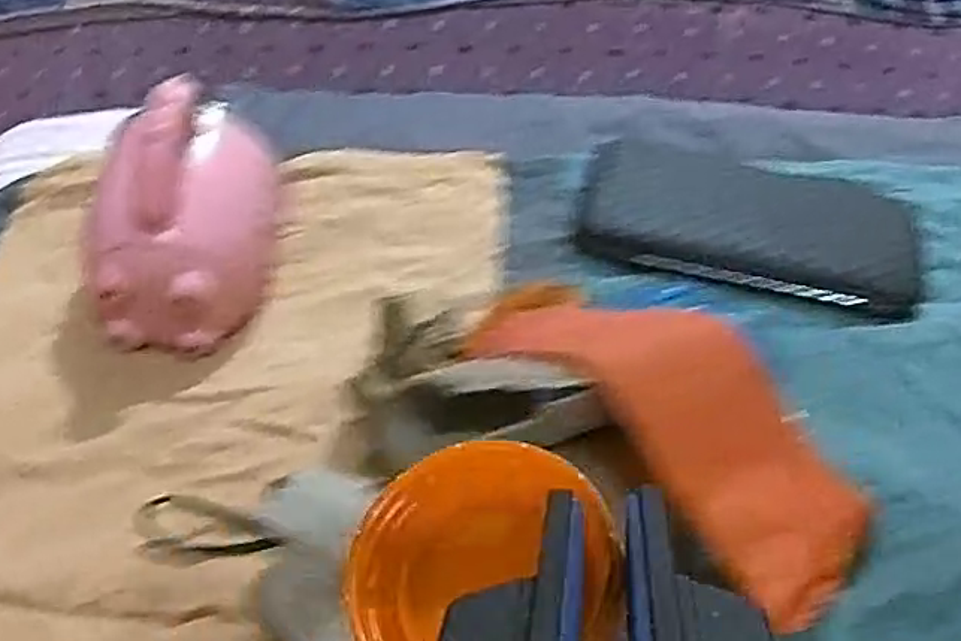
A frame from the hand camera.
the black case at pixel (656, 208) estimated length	15 cm
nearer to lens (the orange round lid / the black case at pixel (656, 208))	the orange round lid
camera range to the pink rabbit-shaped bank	29 cm
